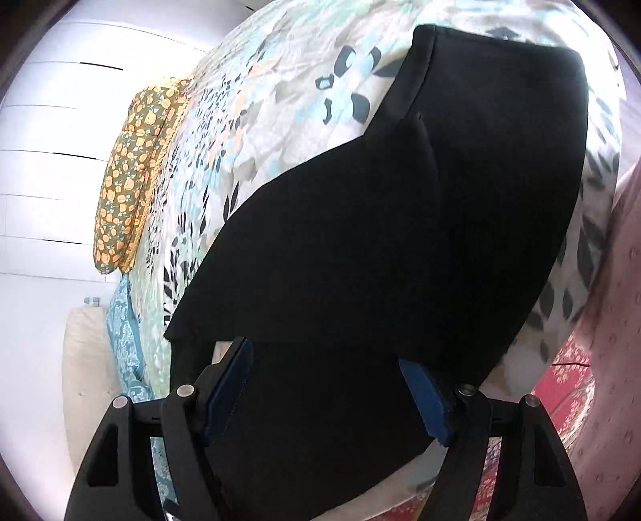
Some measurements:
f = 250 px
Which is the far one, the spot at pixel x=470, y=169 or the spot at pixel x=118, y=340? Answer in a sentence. For the spot at pixel x=470, y=169 versus the spot at pixel x=118, y=340, the deeper object is the spot at pixel x=118, y=340.
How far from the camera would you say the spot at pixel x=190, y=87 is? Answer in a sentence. The camera is separated from the spot at pixel x=190, y=87 by 27.9 inches.
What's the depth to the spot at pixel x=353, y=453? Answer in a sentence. Looking through the camera, the spot at pixel x=353, y=453 is about 5.4 inches away.
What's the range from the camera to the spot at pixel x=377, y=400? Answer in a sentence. From the lens, the spot at pixel x=377, y=400 is about 5.1 inches away.
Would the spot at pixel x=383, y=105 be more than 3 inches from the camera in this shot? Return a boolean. true
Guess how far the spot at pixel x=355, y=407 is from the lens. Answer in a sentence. From the viewpoint of this photo, the spot at pixel x=355, y=407 is 5.4 inches away.
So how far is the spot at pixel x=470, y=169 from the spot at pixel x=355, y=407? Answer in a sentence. Measured point to point, the spot at pixel x=470, y=169 and the spot at pixel x=355, y=407 are 5.9 inches apart.
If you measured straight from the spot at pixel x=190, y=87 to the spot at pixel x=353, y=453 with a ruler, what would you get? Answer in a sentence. Going straight from the spot at pixel x=190, y=87 to the spot at pixel x=353, y=453 covers 48.7 inches.
